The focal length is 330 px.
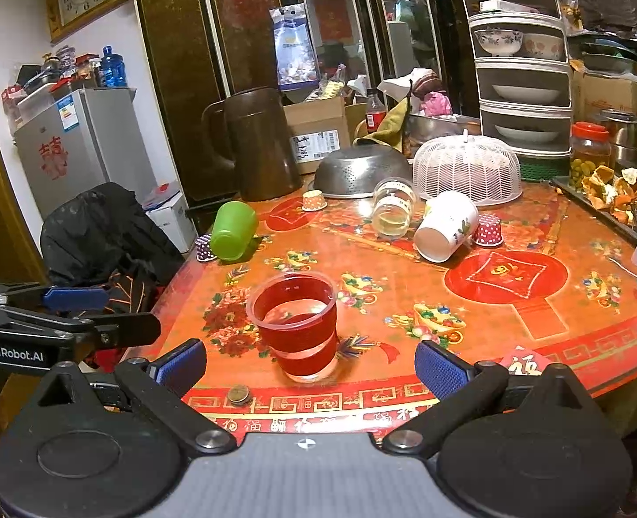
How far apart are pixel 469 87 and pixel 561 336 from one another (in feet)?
4.332

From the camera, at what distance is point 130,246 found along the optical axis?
109.9 centimetres

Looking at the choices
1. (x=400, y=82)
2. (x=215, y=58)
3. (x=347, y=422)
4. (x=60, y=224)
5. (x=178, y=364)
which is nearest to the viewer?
(x=178, y=364)

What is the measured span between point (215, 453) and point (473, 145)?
0.605 metres

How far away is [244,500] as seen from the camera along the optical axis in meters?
0.040

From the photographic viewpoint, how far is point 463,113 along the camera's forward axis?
1.241 m

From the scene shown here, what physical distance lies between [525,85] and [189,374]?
0.762 metres

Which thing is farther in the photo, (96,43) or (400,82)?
(96,43)

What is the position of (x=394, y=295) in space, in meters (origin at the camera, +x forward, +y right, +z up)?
(0.364, 0.086, -0.041)

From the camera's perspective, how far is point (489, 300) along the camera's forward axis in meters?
0.322

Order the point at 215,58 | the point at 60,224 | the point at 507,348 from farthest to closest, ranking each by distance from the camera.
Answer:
the point at 215,58, the point at 60,224, the point at 507,348

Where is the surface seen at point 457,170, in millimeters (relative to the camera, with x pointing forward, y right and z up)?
(510, 236, 150)

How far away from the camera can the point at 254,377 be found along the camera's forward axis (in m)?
0.295

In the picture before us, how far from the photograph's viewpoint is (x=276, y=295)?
0.958 feet

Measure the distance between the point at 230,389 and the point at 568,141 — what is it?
2.579ft

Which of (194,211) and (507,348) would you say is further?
(194,211)

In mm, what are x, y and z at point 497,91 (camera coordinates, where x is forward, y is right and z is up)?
(591, 406, 377)

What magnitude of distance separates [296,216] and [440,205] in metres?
0.304

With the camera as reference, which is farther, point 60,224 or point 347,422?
point 60,224

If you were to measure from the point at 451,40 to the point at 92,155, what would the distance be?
1.656 metres

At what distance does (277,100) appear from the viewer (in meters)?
0.694

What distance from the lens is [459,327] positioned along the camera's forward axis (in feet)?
0.986

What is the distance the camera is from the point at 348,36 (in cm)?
110.5
